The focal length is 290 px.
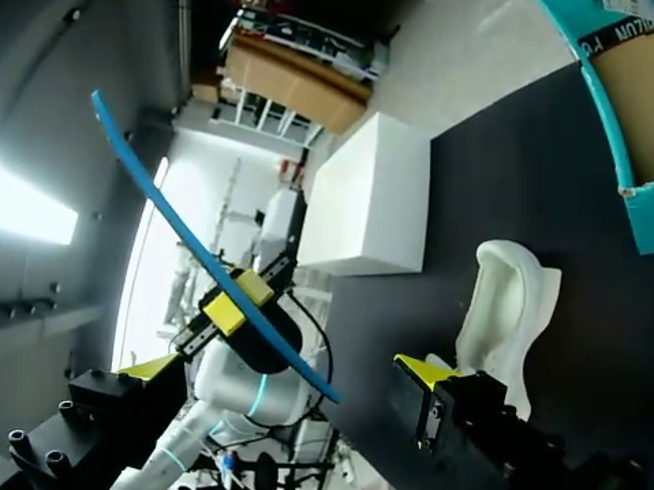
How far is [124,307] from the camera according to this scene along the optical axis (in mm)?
3899

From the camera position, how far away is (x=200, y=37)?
11.803 feet

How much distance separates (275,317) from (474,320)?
0.228m

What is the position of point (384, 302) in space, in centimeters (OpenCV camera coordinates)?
(12.9, 12.5, 62.5)

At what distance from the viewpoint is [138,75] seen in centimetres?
323.4

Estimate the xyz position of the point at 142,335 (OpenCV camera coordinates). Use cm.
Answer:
(-315.0, 155.3, 408.6)

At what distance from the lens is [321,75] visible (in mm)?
2965

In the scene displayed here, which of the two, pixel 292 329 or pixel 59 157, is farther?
pixel 59 157

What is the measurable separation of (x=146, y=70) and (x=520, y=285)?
16.204ft

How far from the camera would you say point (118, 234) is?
4044mm

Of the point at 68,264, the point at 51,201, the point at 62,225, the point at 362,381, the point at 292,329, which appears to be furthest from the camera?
the point at 68,264

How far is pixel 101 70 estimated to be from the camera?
2.322 metres

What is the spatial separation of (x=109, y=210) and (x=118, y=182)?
53.6cm

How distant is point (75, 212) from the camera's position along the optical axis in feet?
5.764

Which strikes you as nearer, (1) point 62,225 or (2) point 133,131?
(1) point 62,225

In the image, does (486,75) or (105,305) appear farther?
(105,305)

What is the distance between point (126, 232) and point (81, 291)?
52.36 inches

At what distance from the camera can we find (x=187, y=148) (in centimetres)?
461.4

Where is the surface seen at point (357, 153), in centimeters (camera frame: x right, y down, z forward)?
(6.8, -19.8, 60.7)

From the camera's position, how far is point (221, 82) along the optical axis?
3781mm

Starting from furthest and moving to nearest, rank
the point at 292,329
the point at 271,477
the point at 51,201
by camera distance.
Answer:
the point at 271,477, the point at 51,201, the point at 292,329

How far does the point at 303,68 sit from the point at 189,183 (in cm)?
292.2

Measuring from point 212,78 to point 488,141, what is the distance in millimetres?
4926
